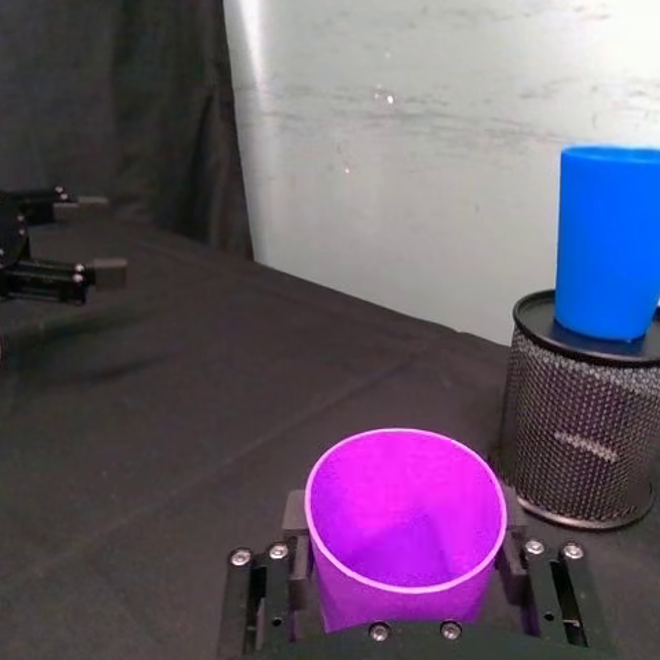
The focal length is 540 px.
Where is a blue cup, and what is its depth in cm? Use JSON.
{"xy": [627, 200], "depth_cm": 22.1}
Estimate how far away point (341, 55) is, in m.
0.83
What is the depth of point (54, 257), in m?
0.65
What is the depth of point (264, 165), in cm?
102.4
